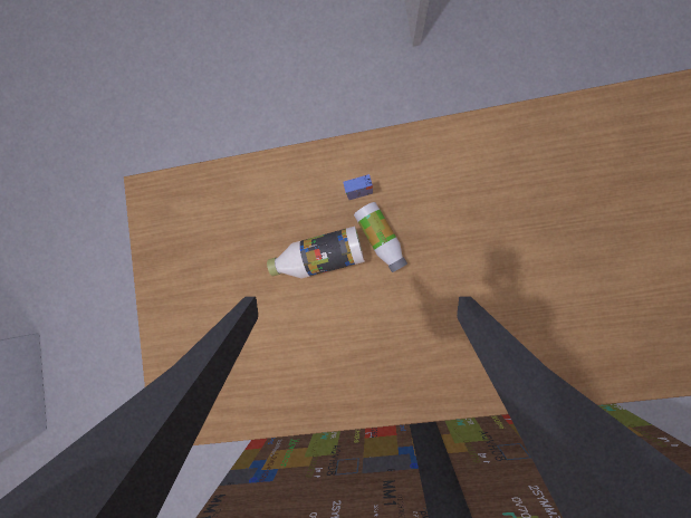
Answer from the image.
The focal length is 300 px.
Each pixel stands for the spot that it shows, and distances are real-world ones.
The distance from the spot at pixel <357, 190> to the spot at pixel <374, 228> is 2.6 inches.
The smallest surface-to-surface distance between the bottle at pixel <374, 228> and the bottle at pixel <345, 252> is 0.3 inches.
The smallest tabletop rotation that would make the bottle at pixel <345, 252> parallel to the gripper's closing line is 14 deg.
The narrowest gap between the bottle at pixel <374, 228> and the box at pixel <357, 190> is 0.8 inches.
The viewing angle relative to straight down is 6 deg.
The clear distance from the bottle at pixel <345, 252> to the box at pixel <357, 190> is 2.0 inches.
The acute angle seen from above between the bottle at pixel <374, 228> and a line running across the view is 60 deg.
